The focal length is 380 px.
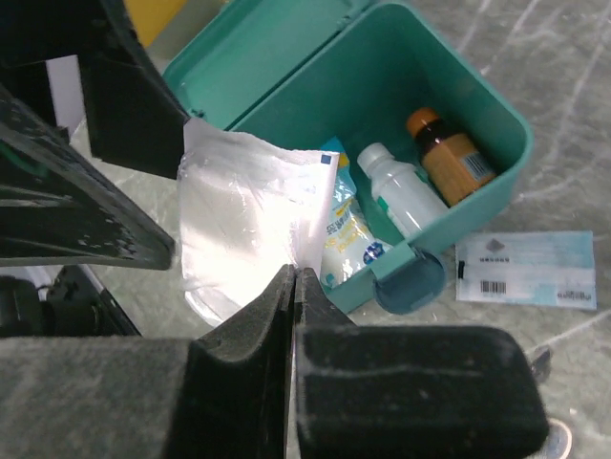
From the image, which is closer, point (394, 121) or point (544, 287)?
point (544, 287)

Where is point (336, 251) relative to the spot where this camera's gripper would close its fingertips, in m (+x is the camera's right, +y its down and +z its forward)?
(0.025, 0.005, 0.193)

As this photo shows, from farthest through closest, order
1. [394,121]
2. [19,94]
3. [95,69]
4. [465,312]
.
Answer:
[394,121] > [465,312] > [95,69] > [19,94]

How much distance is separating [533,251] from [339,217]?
165 mm

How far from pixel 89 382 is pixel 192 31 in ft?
1.544

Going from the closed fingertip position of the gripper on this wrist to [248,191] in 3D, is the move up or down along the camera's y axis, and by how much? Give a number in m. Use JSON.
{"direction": "up", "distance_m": 0.031}

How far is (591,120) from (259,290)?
1.030 ft

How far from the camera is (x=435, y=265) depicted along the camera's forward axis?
0.770 feet

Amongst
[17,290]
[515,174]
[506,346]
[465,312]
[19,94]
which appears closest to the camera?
[506,346]

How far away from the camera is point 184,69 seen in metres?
0.412

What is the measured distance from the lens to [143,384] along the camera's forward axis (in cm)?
3.1

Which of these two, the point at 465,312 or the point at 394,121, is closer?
the point at 465,312

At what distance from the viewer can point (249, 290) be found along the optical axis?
162mm

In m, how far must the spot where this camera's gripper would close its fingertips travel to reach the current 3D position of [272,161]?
0.045

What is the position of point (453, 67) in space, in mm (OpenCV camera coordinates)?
(93, -104, 244)

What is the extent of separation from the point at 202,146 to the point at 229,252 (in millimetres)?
49

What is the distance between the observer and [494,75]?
344 mm

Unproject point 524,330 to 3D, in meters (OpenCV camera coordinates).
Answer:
(0.170, 0.083, 0.299)

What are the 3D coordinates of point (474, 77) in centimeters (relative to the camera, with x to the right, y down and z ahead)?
(9.9, -9.1, 22.8)

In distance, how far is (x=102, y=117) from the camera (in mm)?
159

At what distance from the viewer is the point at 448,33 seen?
370 millimetres

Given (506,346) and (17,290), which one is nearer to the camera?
(506,346)

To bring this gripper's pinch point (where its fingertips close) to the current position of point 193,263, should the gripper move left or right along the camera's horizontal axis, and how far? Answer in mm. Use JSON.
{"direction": "left", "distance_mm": 52}

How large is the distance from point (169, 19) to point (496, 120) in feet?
1.146

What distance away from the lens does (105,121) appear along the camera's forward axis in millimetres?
160

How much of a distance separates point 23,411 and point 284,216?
11.6 cm

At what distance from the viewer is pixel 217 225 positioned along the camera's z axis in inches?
6.35
